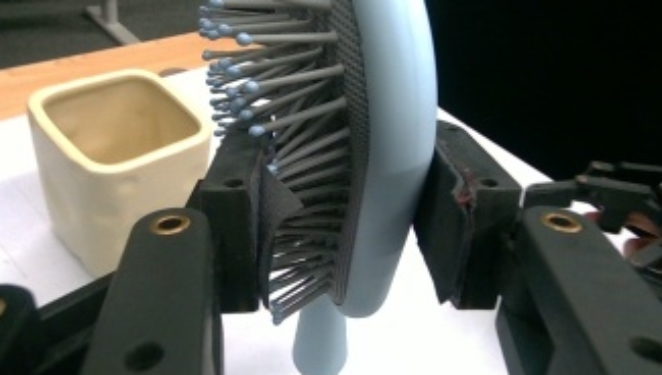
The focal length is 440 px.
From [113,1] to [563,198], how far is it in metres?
1.797

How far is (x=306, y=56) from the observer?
0.099 meters

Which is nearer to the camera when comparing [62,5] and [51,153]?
[51,153]

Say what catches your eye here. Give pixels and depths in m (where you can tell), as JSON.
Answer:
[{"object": "brush", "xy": [388, 121], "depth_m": 0.091}, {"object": "cream square cup", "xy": [117, 155]}]

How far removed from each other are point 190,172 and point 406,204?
0.190m

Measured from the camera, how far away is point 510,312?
0.081 meters

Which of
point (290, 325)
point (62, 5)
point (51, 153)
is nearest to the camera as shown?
point (51, 153)

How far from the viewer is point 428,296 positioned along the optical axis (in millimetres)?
364

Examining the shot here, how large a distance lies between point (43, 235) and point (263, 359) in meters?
0.174

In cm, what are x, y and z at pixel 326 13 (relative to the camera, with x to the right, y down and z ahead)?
(-0.1, -3.8, 9.5)

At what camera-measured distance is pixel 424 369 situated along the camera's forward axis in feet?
1.035

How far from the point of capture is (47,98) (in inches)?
9.54

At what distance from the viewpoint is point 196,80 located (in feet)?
1.573

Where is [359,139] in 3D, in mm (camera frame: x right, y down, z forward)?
(6, -10, 97)

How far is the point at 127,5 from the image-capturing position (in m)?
1.861

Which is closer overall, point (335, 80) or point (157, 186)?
point (335, 80)

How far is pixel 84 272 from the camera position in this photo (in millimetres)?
288

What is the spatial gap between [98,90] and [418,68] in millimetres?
242
